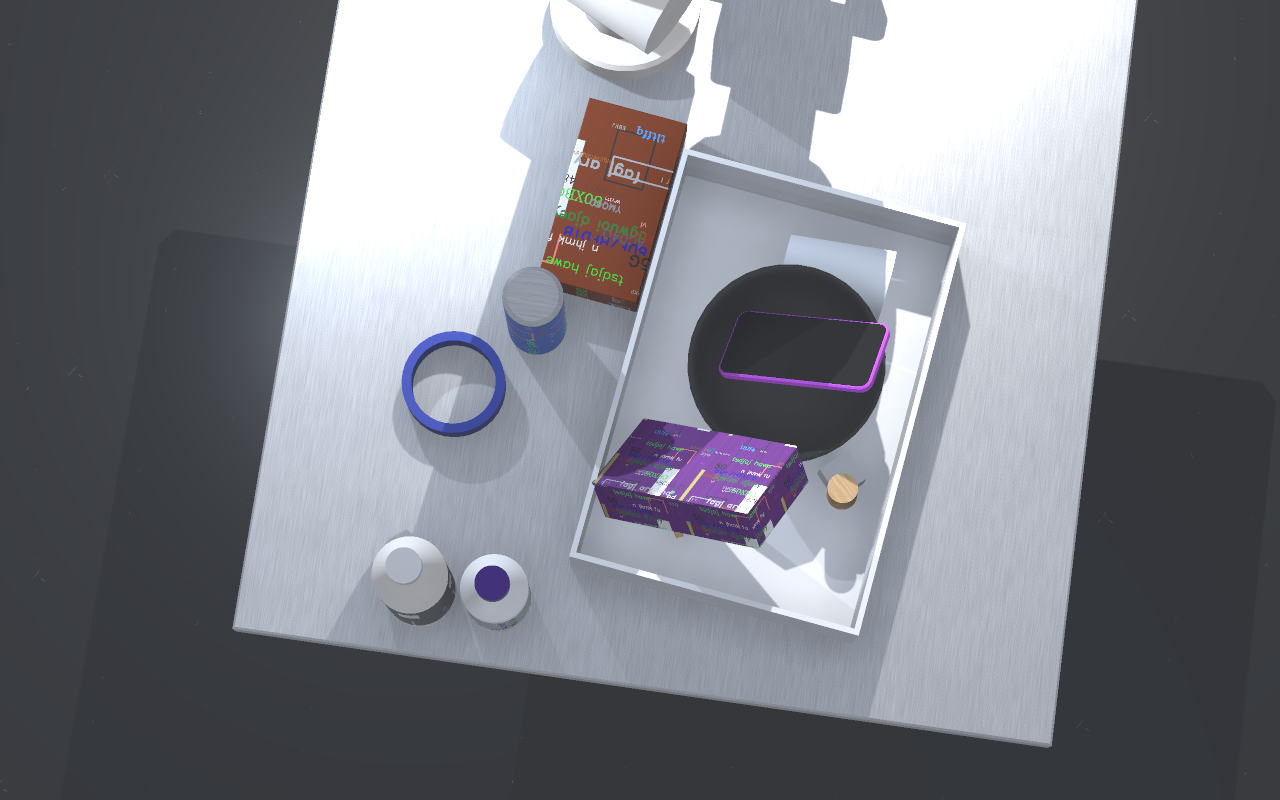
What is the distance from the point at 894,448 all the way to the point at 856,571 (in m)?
0.117

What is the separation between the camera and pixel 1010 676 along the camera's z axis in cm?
246.9

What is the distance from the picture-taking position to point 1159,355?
3339 mm

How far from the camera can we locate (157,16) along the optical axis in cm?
340.6

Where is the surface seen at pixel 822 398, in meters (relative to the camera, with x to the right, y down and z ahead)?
(0.165, -0.001, 2.500)

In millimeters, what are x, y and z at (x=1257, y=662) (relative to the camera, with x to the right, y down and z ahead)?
(729, 310, 3275)

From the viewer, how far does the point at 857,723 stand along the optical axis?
326.0 cm

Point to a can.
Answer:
(534, 310)

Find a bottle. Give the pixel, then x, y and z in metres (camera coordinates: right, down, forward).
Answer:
[414, 581], at (-0.186, 0.150, 2.290)

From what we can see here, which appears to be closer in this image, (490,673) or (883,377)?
(883,377)

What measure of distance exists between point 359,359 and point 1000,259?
1.940 feet

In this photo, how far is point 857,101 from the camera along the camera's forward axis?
2561mm

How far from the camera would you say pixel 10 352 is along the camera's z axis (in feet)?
10.930

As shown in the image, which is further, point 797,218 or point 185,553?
point 185,553

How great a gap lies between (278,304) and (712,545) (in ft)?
3.361

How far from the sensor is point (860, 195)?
8.097 feet

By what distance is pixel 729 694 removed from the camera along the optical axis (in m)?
2.464

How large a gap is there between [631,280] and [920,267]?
10.51 inches

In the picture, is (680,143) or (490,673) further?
(490,673)
